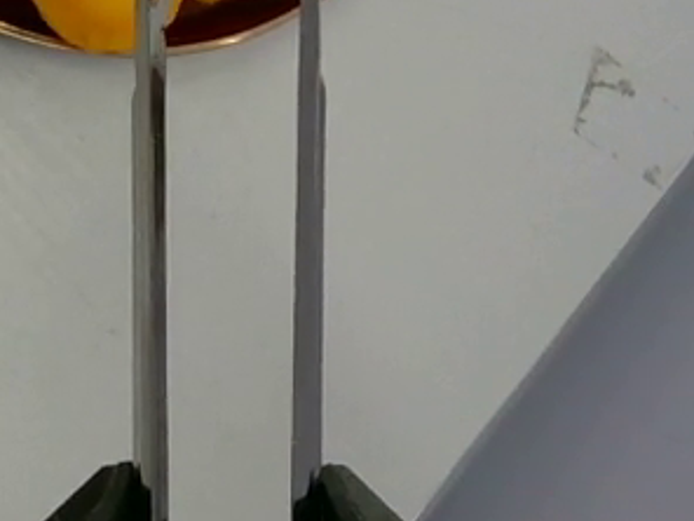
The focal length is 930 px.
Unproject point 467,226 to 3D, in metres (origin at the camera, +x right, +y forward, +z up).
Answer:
(0.057, 0.461, 0.016)

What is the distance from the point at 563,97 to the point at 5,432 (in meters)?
0.318

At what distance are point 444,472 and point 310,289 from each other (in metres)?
0.151

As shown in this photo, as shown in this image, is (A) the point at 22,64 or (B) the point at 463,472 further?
(B) the point at 463,472

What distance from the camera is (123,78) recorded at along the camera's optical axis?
0.334 metres

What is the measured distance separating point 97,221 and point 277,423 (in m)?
0.129

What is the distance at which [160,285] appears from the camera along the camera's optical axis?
1.153ft

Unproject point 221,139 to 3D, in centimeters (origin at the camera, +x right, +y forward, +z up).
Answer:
(-5.0, 36.6, 4.7)

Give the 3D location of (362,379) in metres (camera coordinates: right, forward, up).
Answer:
(0.006, 0.437, -0.056)

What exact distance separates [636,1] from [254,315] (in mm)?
270

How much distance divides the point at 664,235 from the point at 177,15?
355mm

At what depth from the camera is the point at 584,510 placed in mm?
485

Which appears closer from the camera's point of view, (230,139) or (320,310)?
(230,139)

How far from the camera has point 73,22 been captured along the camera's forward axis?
28.2 cm

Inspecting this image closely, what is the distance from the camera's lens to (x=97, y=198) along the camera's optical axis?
33.6 cm

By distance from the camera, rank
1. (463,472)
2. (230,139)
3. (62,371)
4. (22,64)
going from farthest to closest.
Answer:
(463,472), (230,139), (62,371), (22,64)

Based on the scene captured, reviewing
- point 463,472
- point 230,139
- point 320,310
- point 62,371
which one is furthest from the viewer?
point 463,472

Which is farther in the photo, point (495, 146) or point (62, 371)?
point (495, 146)

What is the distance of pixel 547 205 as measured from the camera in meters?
0.495

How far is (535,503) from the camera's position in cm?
50.0

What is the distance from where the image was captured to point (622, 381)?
0.531 metres

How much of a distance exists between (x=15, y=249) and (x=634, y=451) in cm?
33.8

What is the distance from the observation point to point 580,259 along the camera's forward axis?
0.521 metres
